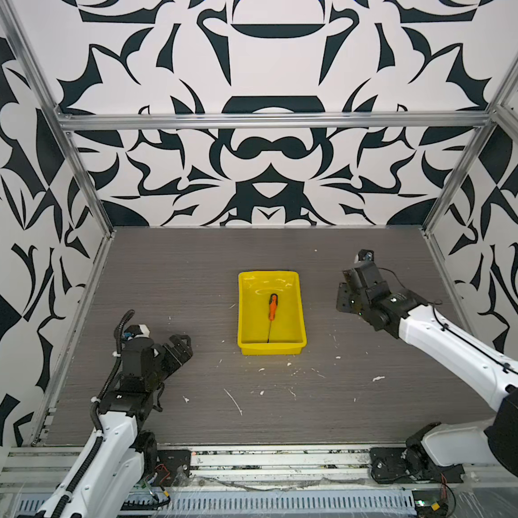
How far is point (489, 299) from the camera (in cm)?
96.6
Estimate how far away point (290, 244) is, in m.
1.247
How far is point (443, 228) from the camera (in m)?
1.224
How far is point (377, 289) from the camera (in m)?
0.648
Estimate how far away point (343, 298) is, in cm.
77.3
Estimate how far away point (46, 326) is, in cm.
92.6
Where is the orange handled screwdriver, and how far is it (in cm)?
(273, 301), 100.7 cm
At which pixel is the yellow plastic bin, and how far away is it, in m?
(271, 321), 0.983 m
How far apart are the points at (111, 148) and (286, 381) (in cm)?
84.8
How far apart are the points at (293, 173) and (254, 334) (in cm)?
53.4
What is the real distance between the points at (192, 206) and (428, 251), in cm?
85.3
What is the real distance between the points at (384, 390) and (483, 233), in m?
0.548
